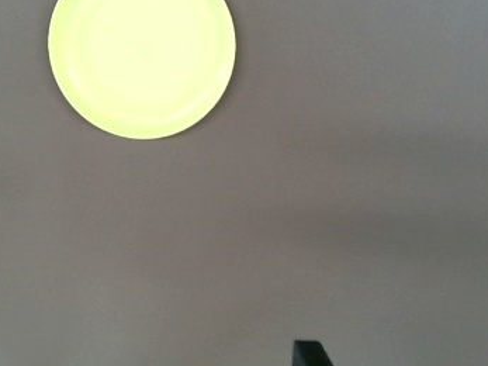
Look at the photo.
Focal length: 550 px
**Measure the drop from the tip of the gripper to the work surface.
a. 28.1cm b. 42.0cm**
b

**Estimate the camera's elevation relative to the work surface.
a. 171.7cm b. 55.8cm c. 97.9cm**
b

